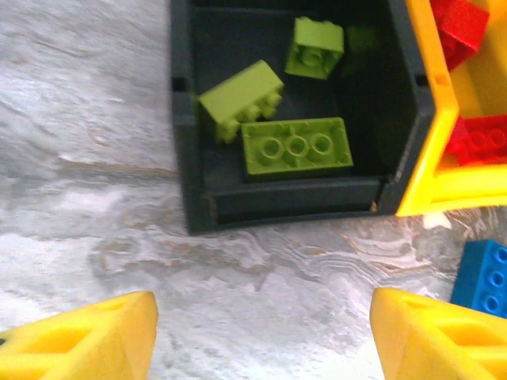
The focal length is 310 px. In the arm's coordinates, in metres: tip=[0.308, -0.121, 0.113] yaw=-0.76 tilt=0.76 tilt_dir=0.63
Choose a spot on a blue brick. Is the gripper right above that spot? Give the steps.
Blue brick: at (479, 290)
Going straight down, the gripper lands at: (233, 297)
Error right in the picture ~ 0.149 m
Error up in the picture ~ 0.003 m
Picture right, in the arm's axes = (cos(yaw), sin(yaw)) = (cos(-0.76), sin(-0.76)) = (0.725, -0.689)
Picture up, in the arm's axes = (-sin(yaw), cos(yaw)) = (0.689, 0.725)
Move = error right * picture right + error up * picture up = 0.149 * (0.725, -0.689) + 0.003 * (0.689, 0.725) = (0.110, -0.100) m
Goal = tip + move = (0.308, -0.121) + (0.110, -0.100) = (0.418, -0.221) m
Distance to move = sqrt(0.110**2 + (-0.100)**2) = 0.149 m
Lined up (within 0.02 m)? 0.149 >= 0.02, so no
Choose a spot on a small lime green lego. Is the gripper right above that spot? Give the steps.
Small lime green lego: at (318, 47)
Going straight down, the gripper lands at: (233, 297)
Error right in the picture ~ 0.046 m
Error up in the picture ~ 0.152 m
Picture right, in the arm's axes = (cos(yaw), sin(yaw)) = (cos(-0.76), sin(-0.76)) = (0.725, -0.689)
Picture up, in the arm's axes = (-sin(yaw), cos(yaw)) = (0.689, 0.725)
Move = error right * picture right + error up * picture up = 0.046 * (0.725, -0.689) + 0.152 * (0.689, 0.725) = (0.138, 0.079) m
Goal = tip + move = (0.308, -0.121) + (0.138, 0.079) = (0.446, -0.042) m
Distance to move = sqrt(0.138**2 + 0.079**2) = 0.159 m
Lined up (within 0.02 m)? 0.159 >= 0.02, so no
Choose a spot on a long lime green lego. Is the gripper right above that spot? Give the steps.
Long lime green lego: at (249, 95)
Going straight down, the gripper lands at: (233, 297)
Error right in the picture ~ 0.002 m
Error up in the picture ~ 0.112 m
Picture right, in the arm's axes = (cos(yaw), sin(yaw)) = (cos(-0.76), sin(-0.76)) = (0.725, -0.689)
Picture up, in the arm's axes = (-sin(yaw), cos(yaw)) = (0.689, 0.725)
Move = error right * picture right + error up * picture up = 0.002 * (0.725, -0.689) + 0.112 * (0.689, 0.725) = (0.079, 0.080) m
Goal = tip + move = (0.308, -0.121) + (0.079, 0.080) = (0.387, -0.041) m
Distance to move = sqrt(0.079**2 + 0.080**2) = 0.112 m
Lined up (within 0.02 m)? 0.112 >= 0.02, so no
